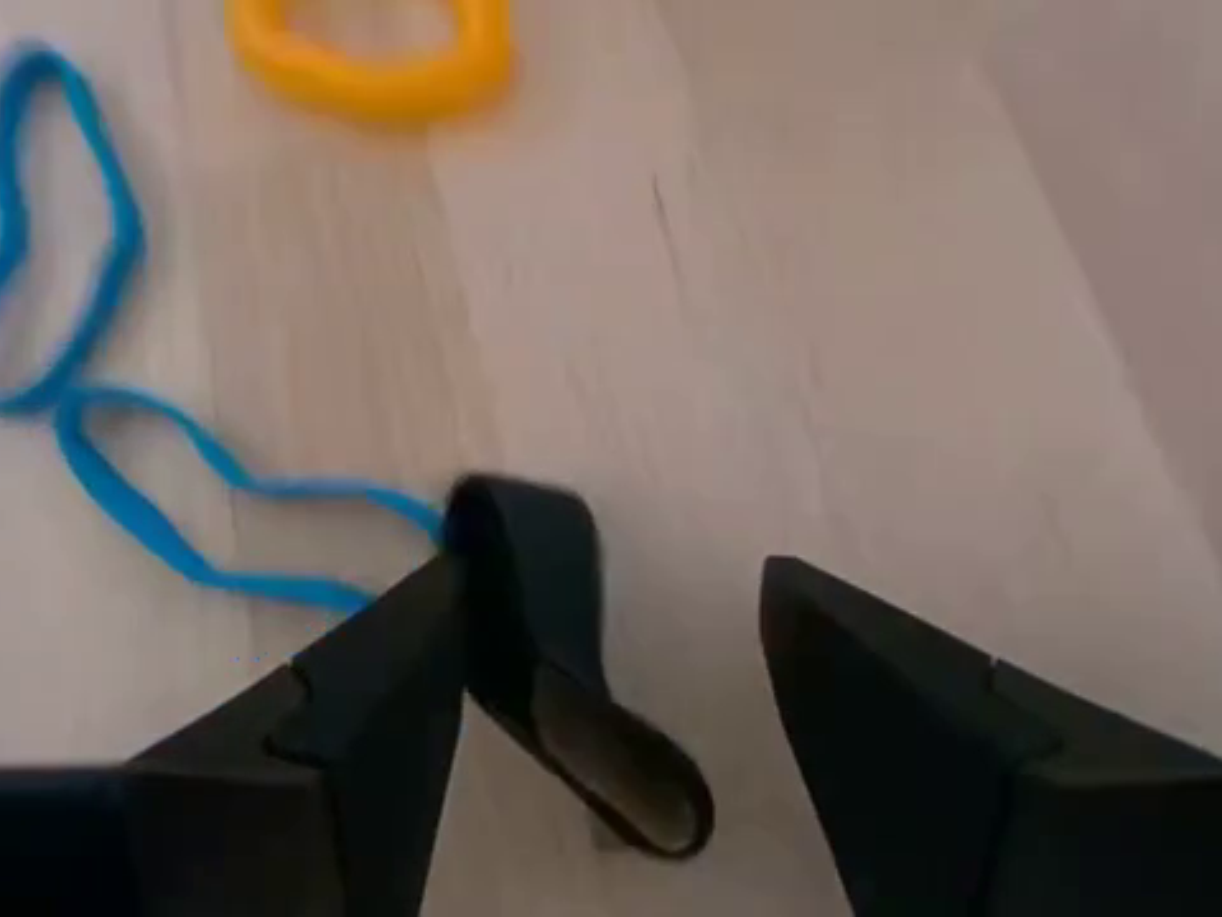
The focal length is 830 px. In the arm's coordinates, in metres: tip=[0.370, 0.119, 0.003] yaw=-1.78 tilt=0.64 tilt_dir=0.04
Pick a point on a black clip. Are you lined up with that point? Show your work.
Black clip: pixel (563, 668)
Going straight down, the gripper lands at: (636, 605)
Offset right in the picture ≈ -0.009 m
Offset up in the picture ≈ -0.010 m
Picture right, in the arm's axes = (cos(yaw), sin(yaw)) = (cos(-1.78), sin(-1.78)) = (-0.208, -0.978)
Picture up, in the arm's axes = (-sin(yaw), cos(yaw)) = (0.978, -0.208)
Move = offset right × picture right + offset up × picture up = -0.009 × (-0.208, -0.978) + (-0.010) × (0.978, -0.208) = (-0.008, 0.011) m
Target = tip + move = (0.370, 0.119) + (-0.008, 0.011) = (0.362, 0.130) m
Length of the move = √((-0.008)² + 0.011²) = 0.014 m
Lined up (within 0.02 m)? 0.014 < 0.02, so yes
